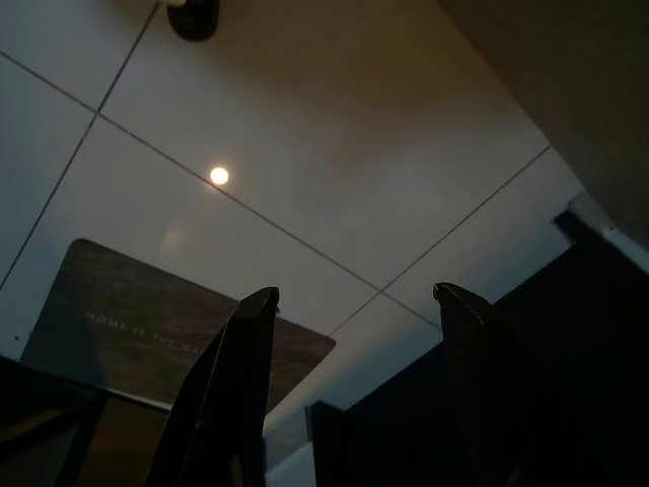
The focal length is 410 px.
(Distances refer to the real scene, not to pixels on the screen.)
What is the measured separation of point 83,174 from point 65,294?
0.271 metres

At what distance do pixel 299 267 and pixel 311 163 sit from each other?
214 millimetres

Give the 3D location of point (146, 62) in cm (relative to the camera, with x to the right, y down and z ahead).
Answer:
(-24.1, -23.0, 54.6)

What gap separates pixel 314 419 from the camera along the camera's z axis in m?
0.984

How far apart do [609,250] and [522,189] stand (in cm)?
17.0

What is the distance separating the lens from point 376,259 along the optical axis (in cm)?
78.5

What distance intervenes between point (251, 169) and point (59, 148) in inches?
11.21

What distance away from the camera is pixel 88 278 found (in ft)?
2.450

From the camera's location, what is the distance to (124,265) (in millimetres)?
736

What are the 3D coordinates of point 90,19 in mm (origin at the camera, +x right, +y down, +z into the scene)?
(-295, -268, 511)

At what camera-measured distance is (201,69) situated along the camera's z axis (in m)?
0.557

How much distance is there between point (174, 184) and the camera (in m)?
0.654

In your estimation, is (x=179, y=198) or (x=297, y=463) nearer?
(x=179, y=198)

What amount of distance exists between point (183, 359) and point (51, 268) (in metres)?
0.318

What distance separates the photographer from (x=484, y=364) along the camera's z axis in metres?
0.081

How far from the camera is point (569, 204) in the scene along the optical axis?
2.520ft

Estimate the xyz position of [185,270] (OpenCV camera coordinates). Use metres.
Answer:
(-0.261, 0.067, 0.754)

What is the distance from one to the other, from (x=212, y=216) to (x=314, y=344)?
37.6 cm

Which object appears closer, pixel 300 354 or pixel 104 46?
pixel 104 46

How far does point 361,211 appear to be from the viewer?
72.1cm
